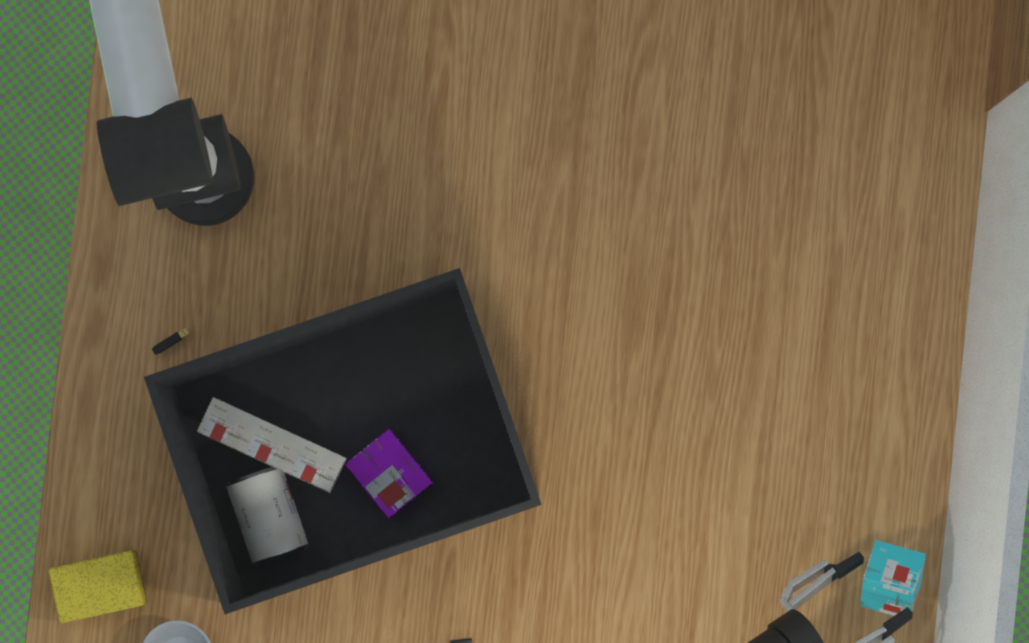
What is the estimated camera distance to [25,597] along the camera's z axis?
14.637 ft

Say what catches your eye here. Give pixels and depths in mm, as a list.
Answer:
- can (267, 515): 3787 mm

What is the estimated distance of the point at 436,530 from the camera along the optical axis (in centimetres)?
386.0

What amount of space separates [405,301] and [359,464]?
0.222 m

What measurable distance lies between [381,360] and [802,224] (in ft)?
1.844

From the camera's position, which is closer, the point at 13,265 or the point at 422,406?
the point at 422,406

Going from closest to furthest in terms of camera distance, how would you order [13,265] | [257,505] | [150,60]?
[150,60]
[257,505]
[13,265]

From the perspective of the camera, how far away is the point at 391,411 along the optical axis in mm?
3868

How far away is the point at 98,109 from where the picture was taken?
12.760 ft

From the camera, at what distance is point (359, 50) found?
12.773ft

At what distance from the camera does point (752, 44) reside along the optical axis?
3.894 meters

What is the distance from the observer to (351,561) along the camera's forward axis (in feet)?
12.123

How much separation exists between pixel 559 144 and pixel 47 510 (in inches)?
31.42

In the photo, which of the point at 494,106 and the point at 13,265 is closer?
the point at 494,106

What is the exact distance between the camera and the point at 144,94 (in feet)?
10.646

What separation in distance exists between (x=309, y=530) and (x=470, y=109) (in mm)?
571

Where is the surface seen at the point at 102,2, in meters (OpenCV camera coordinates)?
(-0.442, -0.342, 3.278)

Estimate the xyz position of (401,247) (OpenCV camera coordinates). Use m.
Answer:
(-0.144, -0.093, 3.881)
